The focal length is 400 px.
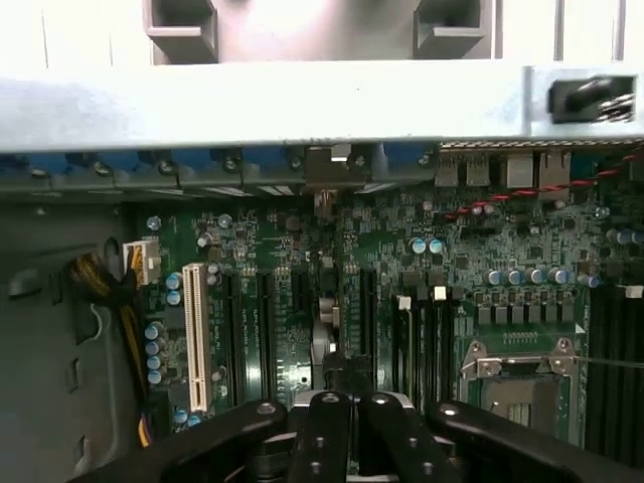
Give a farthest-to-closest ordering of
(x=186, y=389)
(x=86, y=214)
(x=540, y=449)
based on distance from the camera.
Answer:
(x=186, y=389) > (x=86, y=214) > (x=540, y=449)

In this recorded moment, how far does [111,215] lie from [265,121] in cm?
16.9

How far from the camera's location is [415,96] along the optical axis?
0.085m

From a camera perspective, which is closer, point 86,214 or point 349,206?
point 86,214

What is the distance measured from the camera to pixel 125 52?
0.240 metres

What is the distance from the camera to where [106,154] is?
0.111 meters

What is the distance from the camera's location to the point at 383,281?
0.787ft

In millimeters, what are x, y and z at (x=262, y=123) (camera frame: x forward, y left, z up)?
(85, 13, 26)

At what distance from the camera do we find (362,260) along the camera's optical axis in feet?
0.783

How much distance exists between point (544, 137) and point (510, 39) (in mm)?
206

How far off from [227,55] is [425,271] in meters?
0.177

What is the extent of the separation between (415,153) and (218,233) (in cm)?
14.8

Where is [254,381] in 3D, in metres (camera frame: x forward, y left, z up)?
(0.242, 0.041, -0.083)

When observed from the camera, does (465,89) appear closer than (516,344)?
Yes

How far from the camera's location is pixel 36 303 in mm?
158

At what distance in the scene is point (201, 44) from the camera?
0.697 ft

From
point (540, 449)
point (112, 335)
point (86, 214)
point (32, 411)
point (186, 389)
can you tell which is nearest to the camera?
point (540, 449)

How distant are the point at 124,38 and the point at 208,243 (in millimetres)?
136

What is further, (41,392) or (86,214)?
(86,214)

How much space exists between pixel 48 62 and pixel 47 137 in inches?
8.28

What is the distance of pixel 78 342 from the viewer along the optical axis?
0.610 ft

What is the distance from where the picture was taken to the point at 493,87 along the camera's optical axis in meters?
0.086

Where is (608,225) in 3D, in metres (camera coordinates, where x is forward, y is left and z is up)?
(0.242, -0.177, 0.013)
